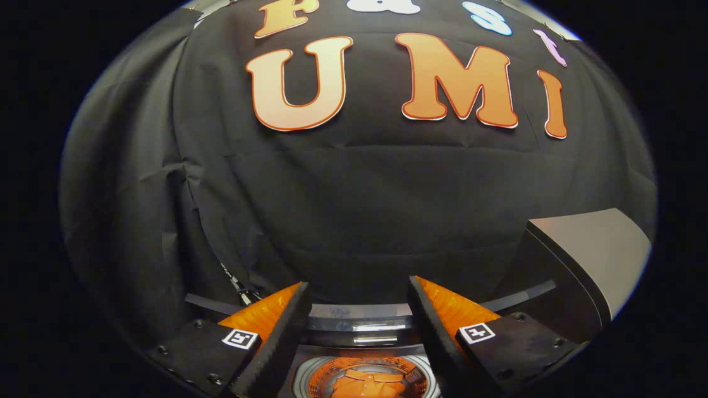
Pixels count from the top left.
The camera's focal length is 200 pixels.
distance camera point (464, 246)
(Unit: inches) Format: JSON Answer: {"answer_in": 24.1}
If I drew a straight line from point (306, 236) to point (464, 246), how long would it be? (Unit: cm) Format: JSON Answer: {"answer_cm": 54.9}
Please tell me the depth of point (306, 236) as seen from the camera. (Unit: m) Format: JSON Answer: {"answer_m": 0.667}
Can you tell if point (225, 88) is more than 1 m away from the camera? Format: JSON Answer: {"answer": false}
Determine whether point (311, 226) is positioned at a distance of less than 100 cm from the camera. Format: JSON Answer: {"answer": true}
